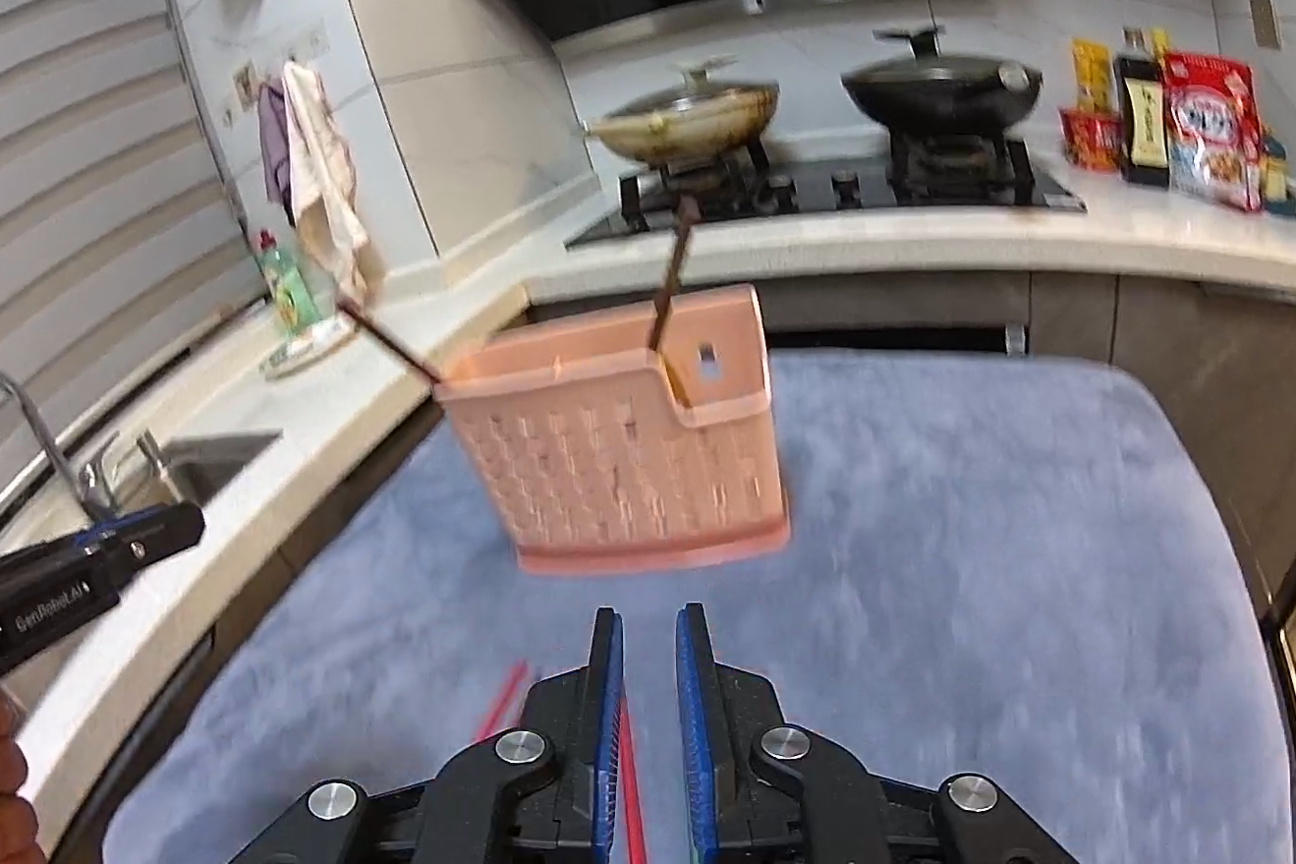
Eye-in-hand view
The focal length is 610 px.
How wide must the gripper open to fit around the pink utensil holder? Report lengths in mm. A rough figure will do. 177 mm
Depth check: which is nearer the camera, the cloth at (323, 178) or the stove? the cloth
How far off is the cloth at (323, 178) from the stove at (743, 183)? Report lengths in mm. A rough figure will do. 682 mm
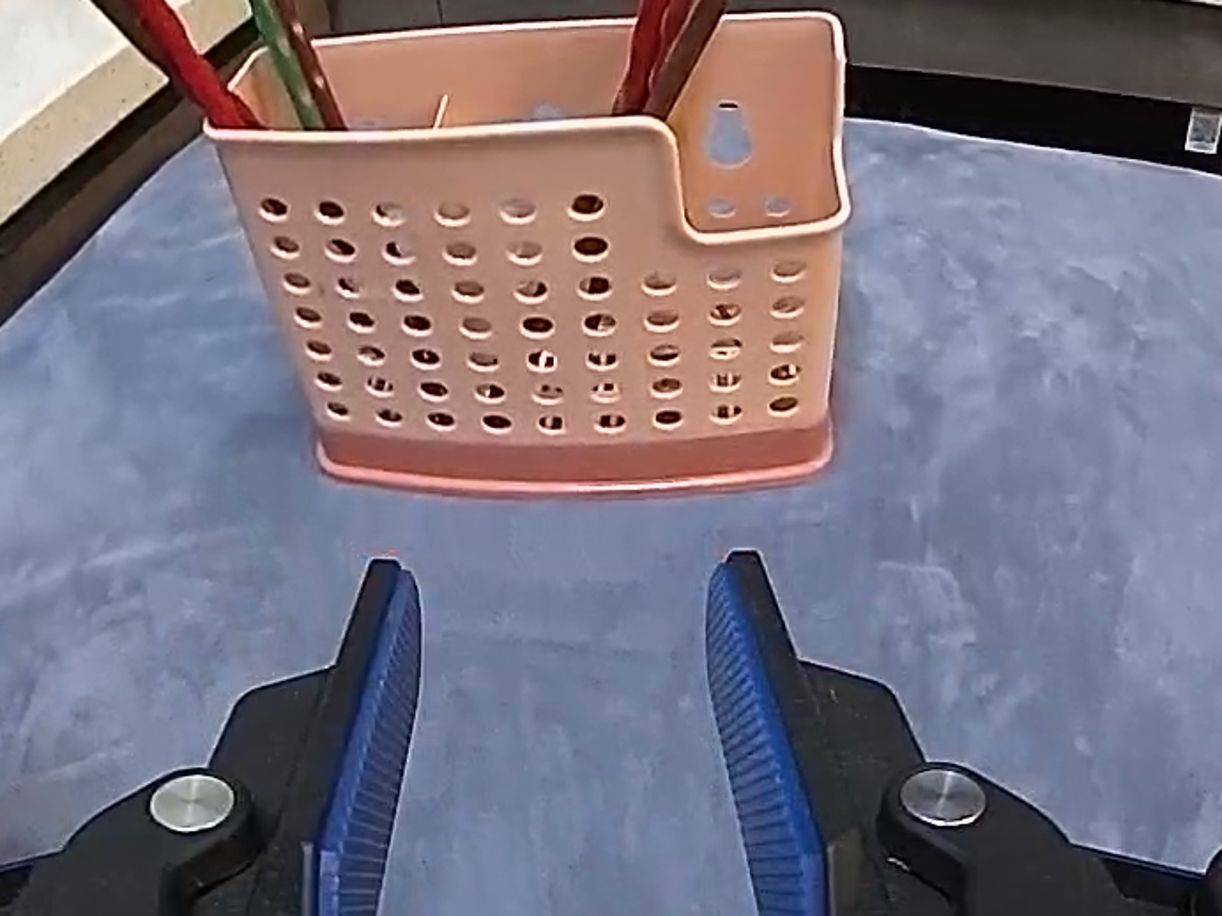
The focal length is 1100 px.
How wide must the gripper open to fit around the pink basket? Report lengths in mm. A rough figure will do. 178 mm
